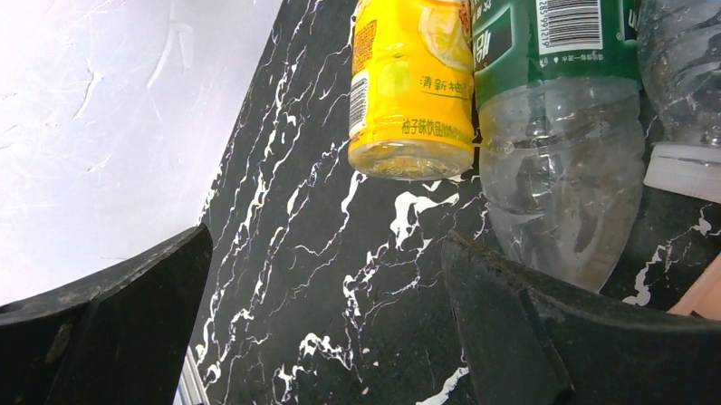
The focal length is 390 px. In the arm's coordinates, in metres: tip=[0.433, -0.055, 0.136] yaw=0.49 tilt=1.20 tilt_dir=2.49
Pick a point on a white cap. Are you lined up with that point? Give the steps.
White cap: at (685, 165)
Going straight down, the gripper lands at: (475, 243)
Gap right in the picture ~ 0.099 m
Gap up in the picture ~ 0.024 m
Picture right, in the arm's axes = (cos(yaw), sin(yaw)) = (cos(0.49), sin(0.49)) = (0.882, 0.471)
Picture up, in the arm's axes = (-sin(yaw), cos(yaw)) = (-0.471, 0.882)
Move = gap right * picture right + gap up * picture up = 0.099 * (0.882, 0.471) + 0.024 * (-0.471, 0.882) = (0.076, 0.068) m
Goal = tip + move = (0.433, -0.055) + (0.076, 0.068) = (0.509, 0.013) m
Distance to move = sqrt(0.076**2 + 0.068**2) = 0.102 m
Lined up (within 0.02 m)? 0.102 >= 0.02, so no
